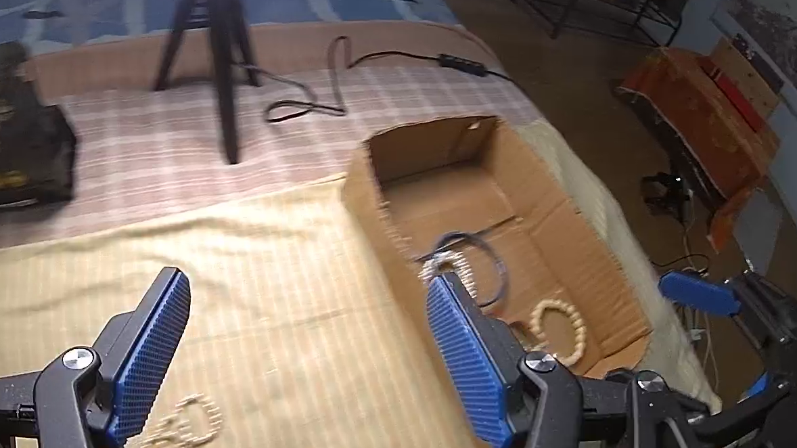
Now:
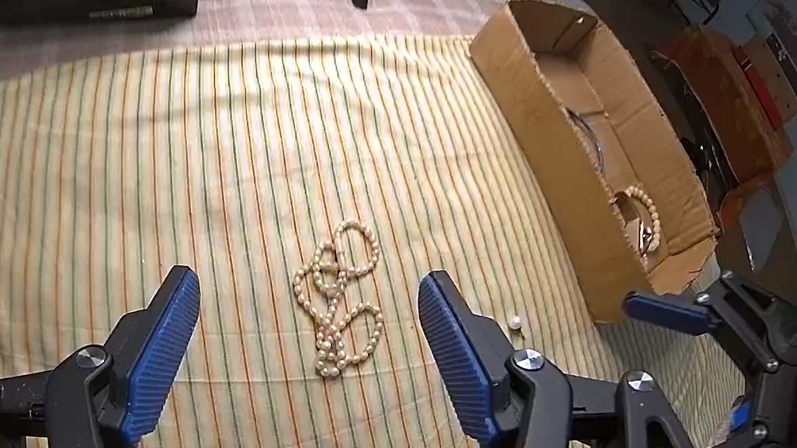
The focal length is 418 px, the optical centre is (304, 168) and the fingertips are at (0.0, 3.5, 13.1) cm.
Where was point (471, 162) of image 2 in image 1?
[327, 322]
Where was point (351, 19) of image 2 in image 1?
[216, 182]
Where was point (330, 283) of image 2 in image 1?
out of view
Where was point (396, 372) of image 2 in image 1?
out of view
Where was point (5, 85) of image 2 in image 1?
out of view
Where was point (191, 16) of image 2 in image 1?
[68, 200]
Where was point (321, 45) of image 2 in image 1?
[174, 224]
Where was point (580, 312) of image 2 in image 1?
out of view
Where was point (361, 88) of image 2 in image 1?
[212, 263]
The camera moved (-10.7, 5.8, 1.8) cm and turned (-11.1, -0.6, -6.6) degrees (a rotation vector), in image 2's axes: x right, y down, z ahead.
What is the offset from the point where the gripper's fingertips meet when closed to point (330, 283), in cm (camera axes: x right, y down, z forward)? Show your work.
In image 1: out of view, so can't triangulate
Depth ≈ 21.5 cm
Right of the camera ≈ 1.4 cm
Down from the camera ≈ 6.1 cm
Offset = (right, down, depth) − fingertips = (1.4, 6.1, 21.5) − (0.0, 3.5, 13.1) = (1.4, 2.6, 8.4) cm
Between the fingers? no
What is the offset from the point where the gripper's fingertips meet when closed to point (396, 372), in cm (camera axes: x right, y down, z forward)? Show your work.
In image 1: out of view, so can't triangulate
Depth ≈ 19.8 cm
Right of the camera ≈ 4.8 cm
Down from the camera ≈ 10.8 cm
Offset = (right, down, depth) − fingertips = (4.8, 10.8, 19.8) − (0.0, 3.5, 13.1) = (4.8, 7.3, 6.7) cm
Between the fingers? no
